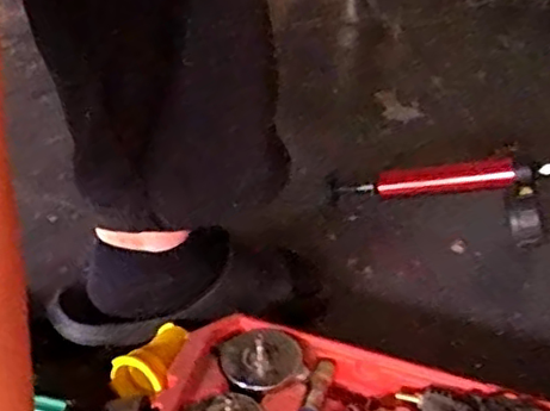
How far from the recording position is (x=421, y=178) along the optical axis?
0.905 m

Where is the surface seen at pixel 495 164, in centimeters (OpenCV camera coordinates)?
(25.0, -4.5, 86.2)

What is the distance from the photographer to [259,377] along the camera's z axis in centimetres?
62.1

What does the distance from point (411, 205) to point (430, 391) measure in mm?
341

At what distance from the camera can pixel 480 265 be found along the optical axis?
0.906 m

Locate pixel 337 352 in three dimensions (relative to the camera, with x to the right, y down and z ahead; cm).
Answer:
(5.4, 12.9, 65.1)

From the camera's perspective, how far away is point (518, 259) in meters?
0.879

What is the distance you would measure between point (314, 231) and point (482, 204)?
7.80 inches

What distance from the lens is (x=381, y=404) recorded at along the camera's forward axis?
0.639m

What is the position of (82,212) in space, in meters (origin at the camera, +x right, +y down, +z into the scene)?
(-0.162, 0.006, 0.621)

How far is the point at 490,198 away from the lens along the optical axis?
0.872m

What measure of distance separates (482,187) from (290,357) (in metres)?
0.359

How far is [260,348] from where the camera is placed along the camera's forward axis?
0.631 meters

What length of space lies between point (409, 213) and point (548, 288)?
0.600ft

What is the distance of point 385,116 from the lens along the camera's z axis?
1154 millimetres

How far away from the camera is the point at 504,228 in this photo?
0.875m
